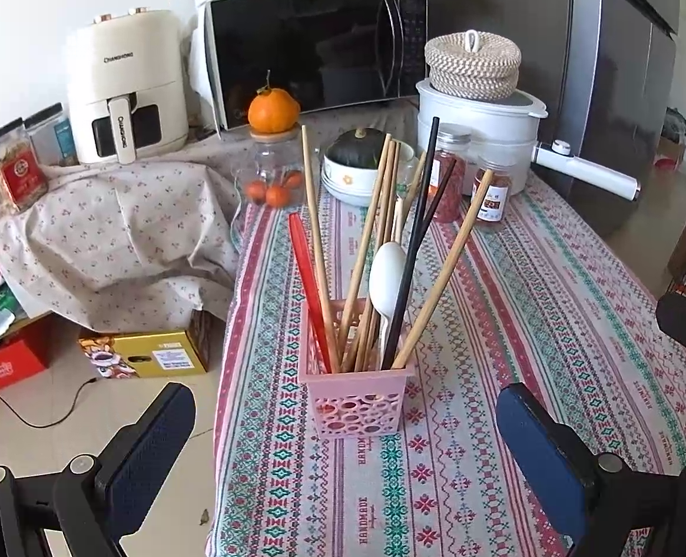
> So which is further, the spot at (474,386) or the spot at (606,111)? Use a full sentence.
Comparing how far the spot at (474,386) and the spot at (606,111) are from the camera, the farther is the spot at (606,111).
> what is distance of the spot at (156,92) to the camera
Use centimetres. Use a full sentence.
The distance from the camera to the spot at (156,92) is 52.8 cm.
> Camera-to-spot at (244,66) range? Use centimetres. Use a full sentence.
In this image, the depth of the spot at (244,66) is roughly 52.9 cm.
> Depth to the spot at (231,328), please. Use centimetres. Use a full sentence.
The camera sees the spot at (231,328) at a depth of 40.5 cm.
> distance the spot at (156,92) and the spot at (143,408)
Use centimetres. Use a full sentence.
Taking depth into account, the spot at (156,92) and the spot at (143,408) are 62.8 cm apart.
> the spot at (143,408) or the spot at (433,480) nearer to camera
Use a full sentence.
Out of the spot at (143,408) and the spot at (433,480), closest to the camera is the spot at (433,480).
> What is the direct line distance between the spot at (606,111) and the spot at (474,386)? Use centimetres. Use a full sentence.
distance from the spot at (606,111) to the spot at (474,386) is roughly 73.7 cm
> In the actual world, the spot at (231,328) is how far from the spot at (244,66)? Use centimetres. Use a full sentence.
The direct distance between the spot at (231,328) and the spot at (244,66) works out to 44.1 cm.
